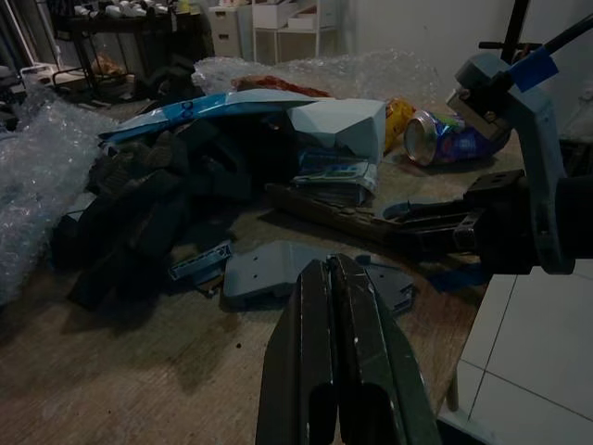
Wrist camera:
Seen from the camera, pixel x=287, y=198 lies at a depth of 13 inches.
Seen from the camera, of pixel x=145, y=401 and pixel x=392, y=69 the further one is pixel x=392, y=69.
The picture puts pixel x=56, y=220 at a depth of 10 inches.
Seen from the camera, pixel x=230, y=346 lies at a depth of 9 inches.
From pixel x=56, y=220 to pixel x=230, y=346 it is 5 inches.
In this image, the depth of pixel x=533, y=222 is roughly 9 inches.
